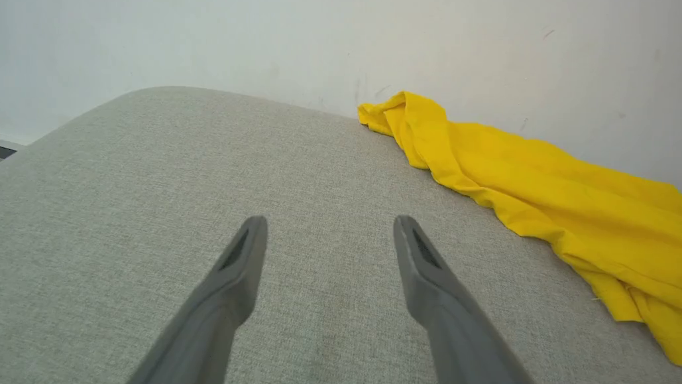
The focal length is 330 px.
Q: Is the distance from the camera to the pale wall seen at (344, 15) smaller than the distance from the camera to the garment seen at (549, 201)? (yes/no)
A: no
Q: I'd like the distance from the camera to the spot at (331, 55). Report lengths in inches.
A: It's 19.5 in away.
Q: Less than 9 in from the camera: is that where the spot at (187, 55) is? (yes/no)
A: no
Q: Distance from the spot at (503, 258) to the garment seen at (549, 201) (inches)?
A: Roughly 2.6 in in a straight line.
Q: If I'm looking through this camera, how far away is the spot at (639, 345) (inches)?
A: 7.5 in or so.
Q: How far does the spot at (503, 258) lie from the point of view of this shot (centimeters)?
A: It's roughly 22.9 cm from the lens.
